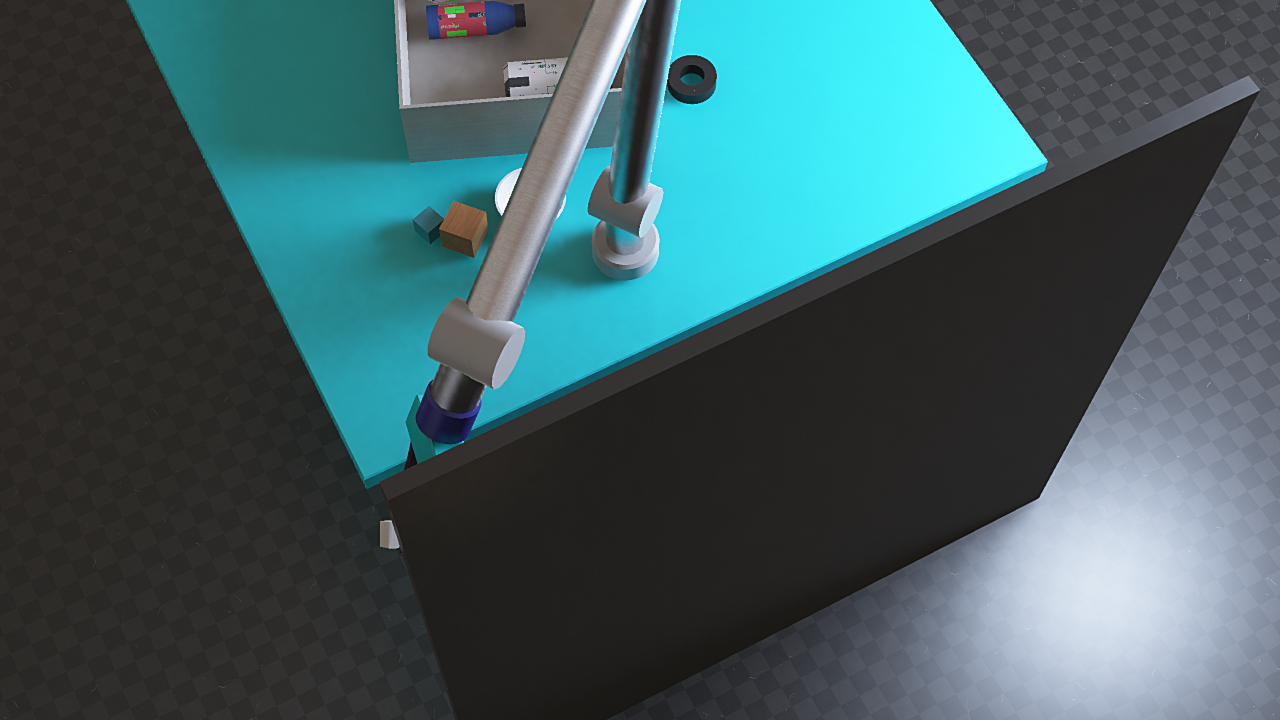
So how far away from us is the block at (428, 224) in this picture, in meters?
2.2
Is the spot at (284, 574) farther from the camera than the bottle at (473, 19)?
yes
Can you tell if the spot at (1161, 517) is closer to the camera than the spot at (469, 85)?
no
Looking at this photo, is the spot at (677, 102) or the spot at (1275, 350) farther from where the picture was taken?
spot at (1275, 350)
